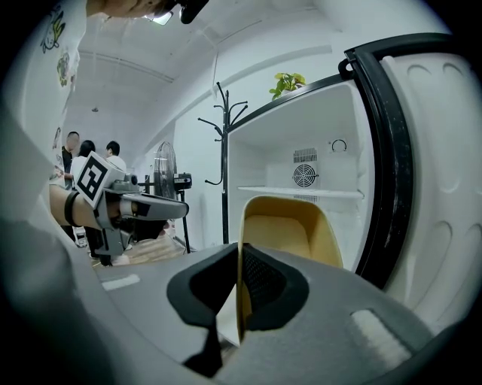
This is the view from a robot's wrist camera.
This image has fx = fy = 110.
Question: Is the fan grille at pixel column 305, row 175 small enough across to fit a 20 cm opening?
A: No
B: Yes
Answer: B

